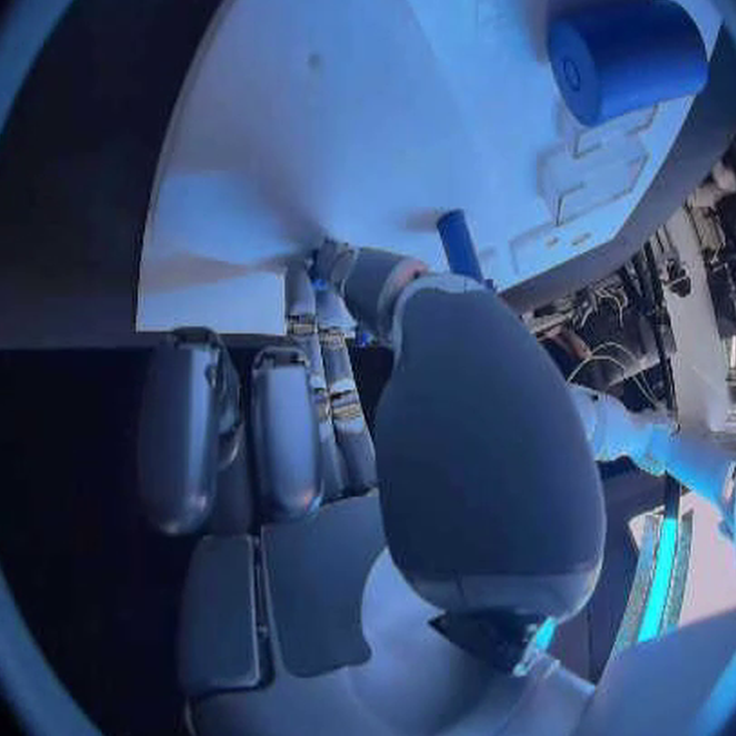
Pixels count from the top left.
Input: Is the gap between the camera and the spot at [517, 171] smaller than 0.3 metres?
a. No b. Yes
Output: b
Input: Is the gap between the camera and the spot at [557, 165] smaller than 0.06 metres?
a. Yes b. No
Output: b
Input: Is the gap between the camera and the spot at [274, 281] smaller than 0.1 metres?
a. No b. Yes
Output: a
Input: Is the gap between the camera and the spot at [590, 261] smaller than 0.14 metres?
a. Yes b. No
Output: b
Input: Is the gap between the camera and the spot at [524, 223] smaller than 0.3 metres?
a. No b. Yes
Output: b
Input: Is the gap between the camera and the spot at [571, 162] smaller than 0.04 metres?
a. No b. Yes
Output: a
